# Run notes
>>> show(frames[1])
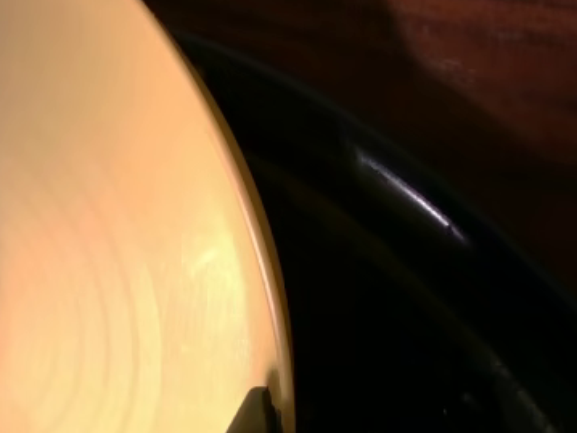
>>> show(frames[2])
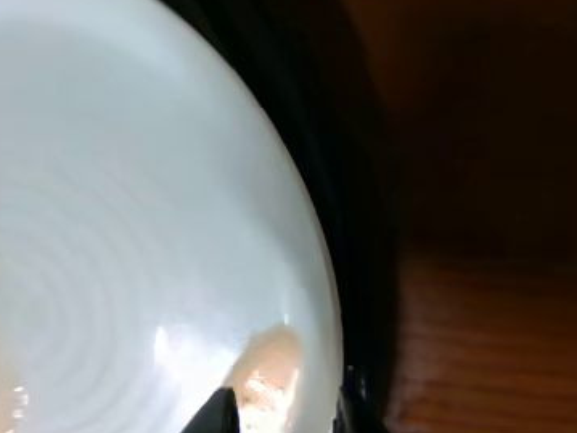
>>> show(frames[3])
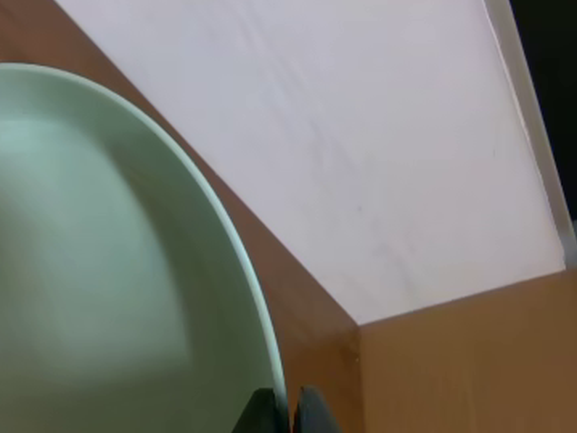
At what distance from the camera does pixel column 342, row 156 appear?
668 mm
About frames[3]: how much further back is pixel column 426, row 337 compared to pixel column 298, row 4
342 mm
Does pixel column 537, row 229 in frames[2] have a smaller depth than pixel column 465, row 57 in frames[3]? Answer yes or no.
yes
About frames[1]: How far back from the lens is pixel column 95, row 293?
114 mm
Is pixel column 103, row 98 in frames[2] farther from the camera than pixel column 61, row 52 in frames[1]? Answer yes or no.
yes
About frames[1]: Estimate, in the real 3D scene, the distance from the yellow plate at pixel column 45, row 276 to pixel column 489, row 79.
104 mm
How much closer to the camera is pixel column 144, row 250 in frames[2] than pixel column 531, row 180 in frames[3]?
551 mm
